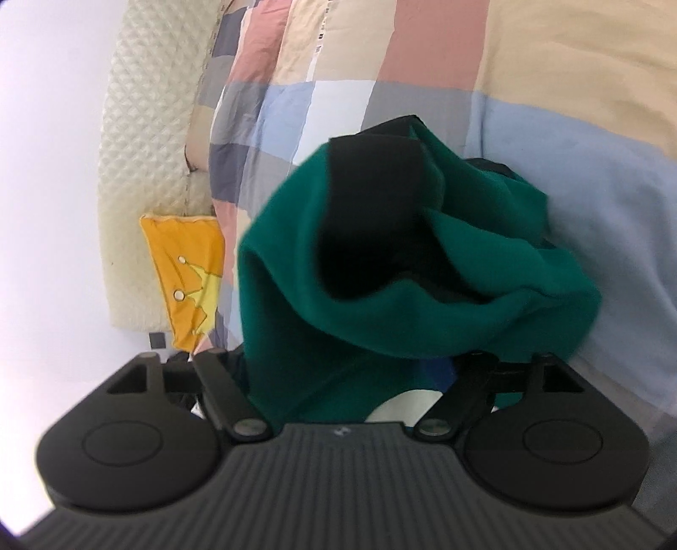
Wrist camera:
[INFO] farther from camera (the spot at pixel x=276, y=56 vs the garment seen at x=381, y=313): the spot at pixel x=276, y=56
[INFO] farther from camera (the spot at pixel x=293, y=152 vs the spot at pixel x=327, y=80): the spot at pixel x=293, y=152
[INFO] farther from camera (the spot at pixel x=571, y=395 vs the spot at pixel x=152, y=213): the spot at pixel x=152, y=213
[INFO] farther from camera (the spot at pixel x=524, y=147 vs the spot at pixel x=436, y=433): the spot at pixel x=524, y=147
